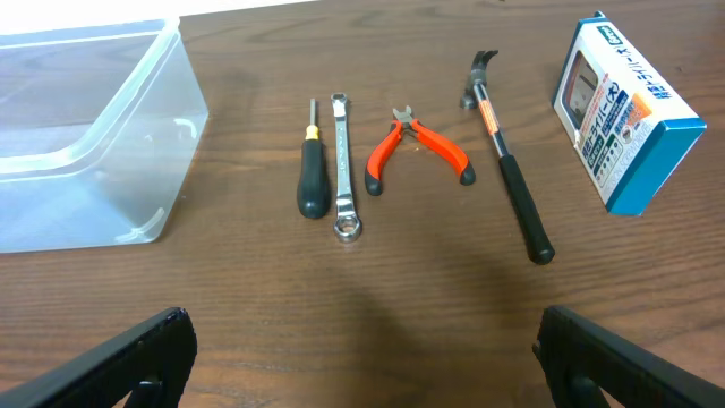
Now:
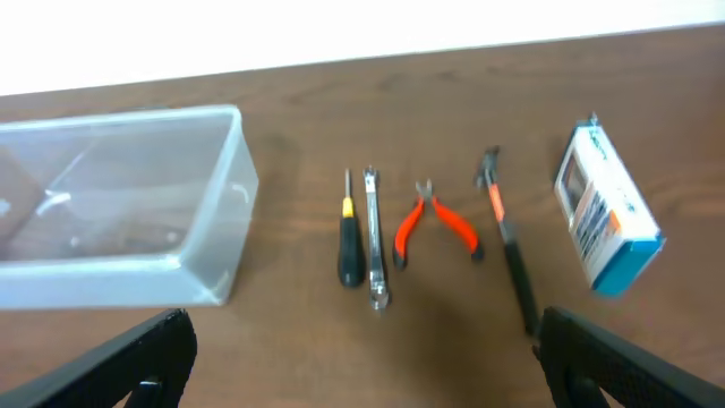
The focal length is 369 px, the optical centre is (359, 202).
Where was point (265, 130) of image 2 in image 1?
[222, 67]
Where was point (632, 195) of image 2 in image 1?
[658, 80]
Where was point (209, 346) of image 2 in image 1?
[134, 290]
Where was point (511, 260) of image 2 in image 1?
[508, 177]
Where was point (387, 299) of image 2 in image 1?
[358, 230]
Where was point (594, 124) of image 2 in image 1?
[602, 20]
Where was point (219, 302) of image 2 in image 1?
[150, 241]
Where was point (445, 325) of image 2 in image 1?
[430, 256]
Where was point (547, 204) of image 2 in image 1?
[546, 125]
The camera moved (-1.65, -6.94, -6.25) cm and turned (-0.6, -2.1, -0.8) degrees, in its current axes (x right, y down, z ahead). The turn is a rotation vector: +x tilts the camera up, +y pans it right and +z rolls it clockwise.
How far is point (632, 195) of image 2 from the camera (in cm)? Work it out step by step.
Same point in image 1: (658, 80)
Lens distortion: small
Corrected for the turn = (658, 80) rotated by (0.6, 2.1, 0.8) degrees = (684, 76)
Disparity in y = 76 - 195 = -119 px
Pixels from centre = 76 - 202 = -126 px
Depth = (focal length × move down - pixels from centre × move ahead) / disparity = (369 × (-6.94) - (-126) × (-6.25)) / (-119) = (-2560.86 - 787.5) / (-119) = -3348.36 / (-119) = 28.1 cm
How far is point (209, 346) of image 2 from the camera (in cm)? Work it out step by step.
Same point in image 1: (134, 290)
Lens distortion: small
Corrected for the turn = (134, 290) rotated by (0.6, 2.1, 0.8) degrees = (152, 281)
Disparity in y = 281 - 346 = -65 px
Pixels from centre = 281 - 202 = 79 px
Depth = (focal length × move down - pixels from centre × move ahead) / disparity = (369 × (-6.94) - 79 × (-6.25)) / (-65) = (-2560.86 - (-493.75)) / (-65) = -2067.11 / (-65) = 31.8 cm
